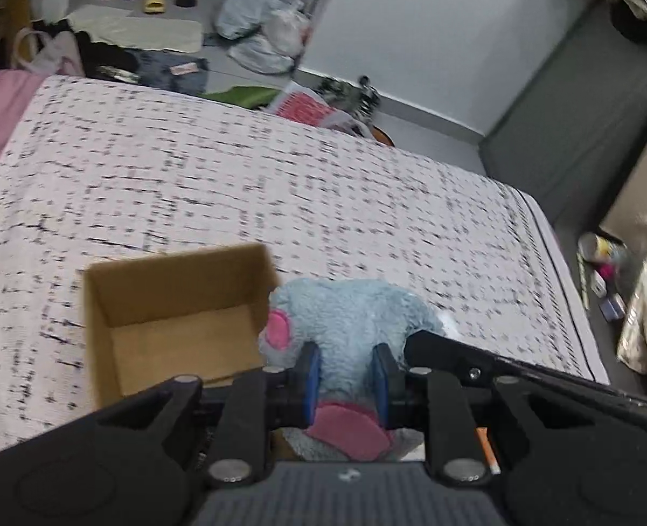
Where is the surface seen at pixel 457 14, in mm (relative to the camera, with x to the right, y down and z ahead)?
(501, -956, 1267)

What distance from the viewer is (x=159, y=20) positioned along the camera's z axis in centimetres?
147.8

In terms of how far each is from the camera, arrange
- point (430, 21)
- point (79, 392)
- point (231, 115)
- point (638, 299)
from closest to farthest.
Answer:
point (79, 392)
point (231, 115)
point (638, 299)
point (430, 21)

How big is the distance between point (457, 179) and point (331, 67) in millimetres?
1059

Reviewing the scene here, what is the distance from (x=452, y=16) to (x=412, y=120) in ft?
1.699

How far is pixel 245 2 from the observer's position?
55.40 inches

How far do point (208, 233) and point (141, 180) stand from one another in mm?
116

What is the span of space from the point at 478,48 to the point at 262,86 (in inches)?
35.20

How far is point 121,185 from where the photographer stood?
44.1cm

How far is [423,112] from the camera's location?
1639 mm

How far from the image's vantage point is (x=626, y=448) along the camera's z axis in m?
0.053

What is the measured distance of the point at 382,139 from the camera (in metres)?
1.510

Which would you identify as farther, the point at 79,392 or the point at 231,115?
the point at 231,115

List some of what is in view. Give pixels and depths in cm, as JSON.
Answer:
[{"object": "light-blue plush toy", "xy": [348, 317], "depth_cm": 14.8}, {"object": "open cardboard box", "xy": [176, 312], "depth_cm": 36.4}]

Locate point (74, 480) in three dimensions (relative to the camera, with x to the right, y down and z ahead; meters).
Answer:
(-0.043, 0.037, 0.051)

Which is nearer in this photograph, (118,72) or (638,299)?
(638,299)

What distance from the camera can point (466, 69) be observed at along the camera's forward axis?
1.471 meters

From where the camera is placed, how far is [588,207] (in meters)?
0.769
